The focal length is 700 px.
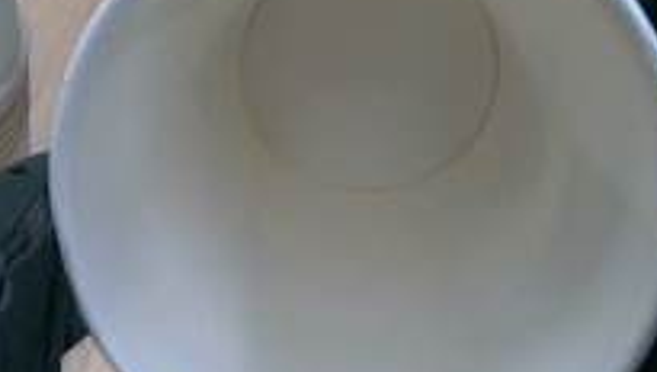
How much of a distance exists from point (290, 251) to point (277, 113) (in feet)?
0.109

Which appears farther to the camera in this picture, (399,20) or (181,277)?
(399,20)

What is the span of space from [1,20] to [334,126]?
0.084 m

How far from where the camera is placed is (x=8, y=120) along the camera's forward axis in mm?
178

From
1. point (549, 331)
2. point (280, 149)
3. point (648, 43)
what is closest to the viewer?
point (648, 43)

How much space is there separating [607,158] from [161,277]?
0.060 m

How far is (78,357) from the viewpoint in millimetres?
228

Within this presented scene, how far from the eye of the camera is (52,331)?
3.37 inches

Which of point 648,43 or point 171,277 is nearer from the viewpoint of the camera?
point 648,43

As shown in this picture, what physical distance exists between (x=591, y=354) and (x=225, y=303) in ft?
0.162

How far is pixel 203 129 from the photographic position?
0.122m

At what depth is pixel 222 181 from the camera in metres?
0.126

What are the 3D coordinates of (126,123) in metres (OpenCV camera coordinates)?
(-0.026, -0.008, 0.089)

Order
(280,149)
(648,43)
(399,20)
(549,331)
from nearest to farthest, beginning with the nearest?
(648,43), (549,331), (399,20), (280,149)

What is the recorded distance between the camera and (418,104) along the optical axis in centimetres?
13.9

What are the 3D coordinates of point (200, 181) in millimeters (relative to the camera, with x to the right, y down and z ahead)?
(-22, -1, 118)

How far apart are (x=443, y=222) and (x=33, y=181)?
2.93 inches

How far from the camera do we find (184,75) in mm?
104

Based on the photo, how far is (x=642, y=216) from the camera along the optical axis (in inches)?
3.42

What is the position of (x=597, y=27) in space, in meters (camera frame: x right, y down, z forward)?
(0.029, -0.018, 0.080)

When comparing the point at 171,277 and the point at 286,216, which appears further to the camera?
the point at 286,216

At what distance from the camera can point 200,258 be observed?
106 mm
